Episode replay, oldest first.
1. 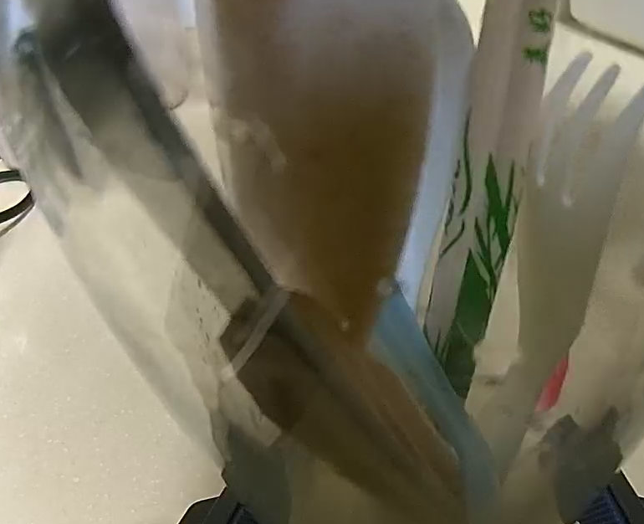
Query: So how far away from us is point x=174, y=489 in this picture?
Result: From the viewpoint of this photo, point x=174, y=489 is 159mm away.
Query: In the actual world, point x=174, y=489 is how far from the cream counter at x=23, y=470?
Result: The cream counter at x=23, y=470 lies at a distance from point x=174, y=489 of about 71mm.
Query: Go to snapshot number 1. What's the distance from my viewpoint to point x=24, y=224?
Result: The distance between the lens and point x=24, y=224 is 313mm.
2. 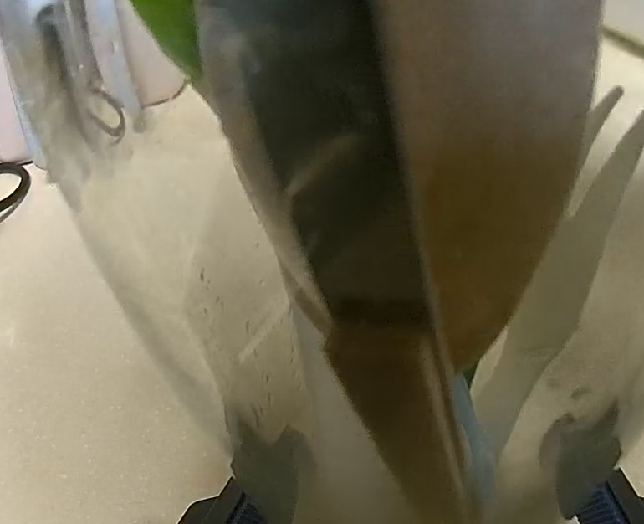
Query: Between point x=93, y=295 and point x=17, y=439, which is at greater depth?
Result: Of point x=93, y=295 and point x=17, y=439, the more distant from the viewpoint is point x=93, y=295.
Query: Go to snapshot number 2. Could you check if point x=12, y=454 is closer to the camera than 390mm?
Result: Yes.
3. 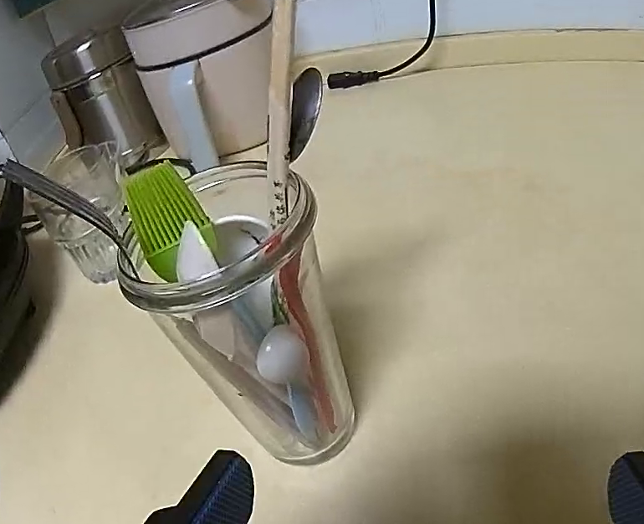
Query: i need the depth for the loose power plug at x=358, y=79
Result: The estimated depth of the loose power plug at x=358, y=79 from the camera is 644mm.
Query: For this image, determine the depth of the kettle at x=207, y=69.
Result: The depth at the kettle at x=207, y=69 is 496mm.
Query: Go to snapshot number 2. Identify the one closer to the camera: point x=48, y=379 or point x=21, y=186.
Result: Of point x=48, y=379 and point x=21, y=186, nearest the camera position is point x=48, y=379.
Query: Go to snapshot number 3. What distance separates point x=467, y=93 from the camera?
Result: The camera sees point x=467, y=93 at a depth of 574mm.
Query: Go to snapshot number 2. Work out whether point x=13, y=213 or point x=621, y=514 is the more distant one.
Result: Comparing point x=621, y=514 and point x=13, y=213, the more distant object is point x=13, y=213.
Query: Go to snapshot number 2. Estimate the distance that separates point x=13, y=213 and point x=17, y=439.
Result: distance from point x=13, y=213 to point x=17, y=439 is roughly 194mm
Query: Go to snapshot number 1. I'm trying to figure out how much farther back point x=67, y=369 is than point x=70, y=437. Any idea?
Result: Subtracting the depth of point x=70, y=437 from that of point x=67, y=369 gives 29mm.
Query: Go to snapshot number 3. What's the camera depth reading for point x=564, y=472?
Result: The camera sees point x=564, y=472 at a depth of 232mm.
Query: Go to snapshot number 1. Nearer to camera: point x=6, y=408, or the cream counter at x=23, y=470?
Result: Of the cream counter at x=23, y=470 and point x=6, y=408, the one nearer the lens is the cream counter at x=23, y=470.
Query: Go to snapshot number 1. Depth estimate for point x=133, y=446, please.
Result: The z-distance from the camera to point x=133, y=446 is 174mm.
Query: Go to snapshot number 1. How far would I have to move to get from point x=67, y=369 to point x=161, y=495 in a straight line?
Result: Point x=161, y=495 lies at a distance from point x=67, y=369 of about 84mm.
